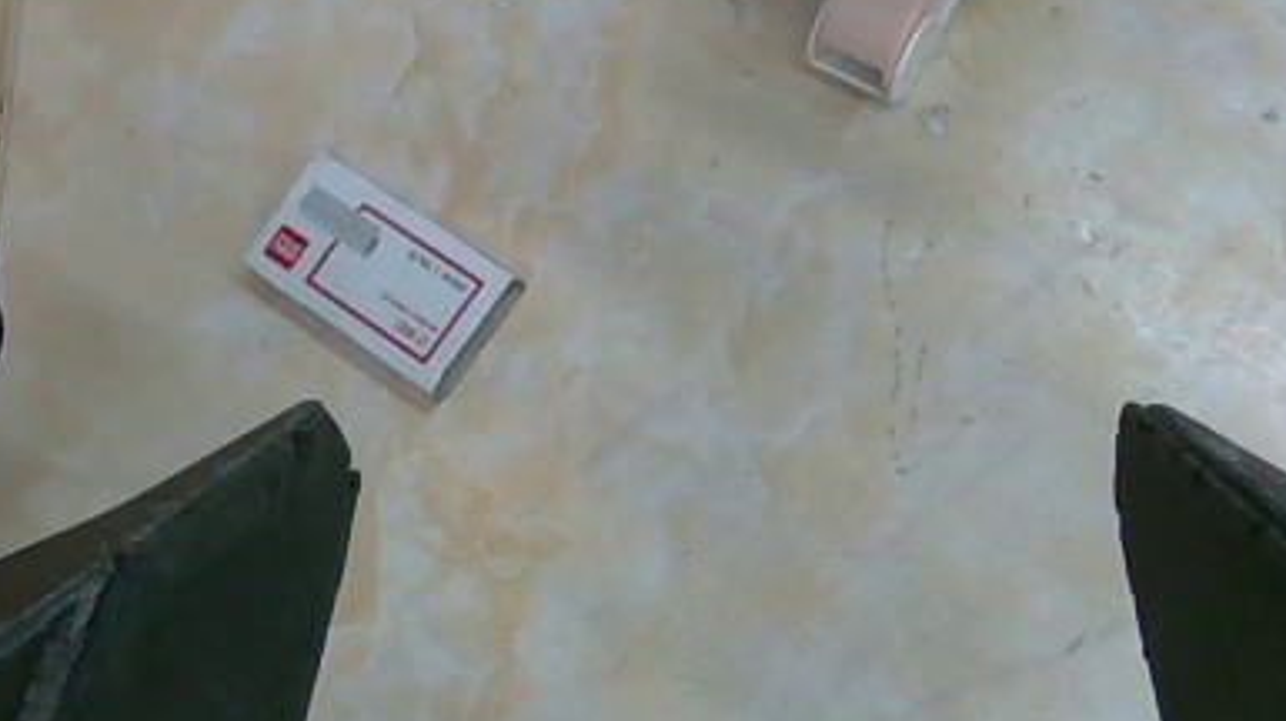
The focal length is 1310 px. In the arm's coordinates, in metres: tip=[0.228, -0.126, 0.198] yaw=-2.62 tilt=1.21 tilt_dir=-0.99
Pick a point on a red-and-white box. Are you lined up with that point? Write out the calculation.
Red-and-white box: at (349, 255)
Spot straight below the gripper: (851, 596)
Offset right in the picture ≈ -0.130 m
Offset up in the picture ≈ 0.089 m
Picture right, in the arm's axes = (cos(yaw), sin(yaw)) = (cos(-2.62), sin(-2.62)) = (-0.867, -0.498)
Picture up, in the arm's axes = (-sin(yaw), cos(yaw)) = (0.498, -0.867)
Move = offset right · picture right + offset up · picture up = -0.130 · (-0.867, -0.498) + 0.089 · (0.498, -0.867) = (0.157, -0.012) m
Goal = tip + move = (0.228, -0.126) + (0.157, -0.012) = (0.385, -0.138) m
Length of the move = √(0.157² + (-0.012)²) = 0.157 m
Lined up (within 0.02 m)? 0.157 ≥ 0.02, so no
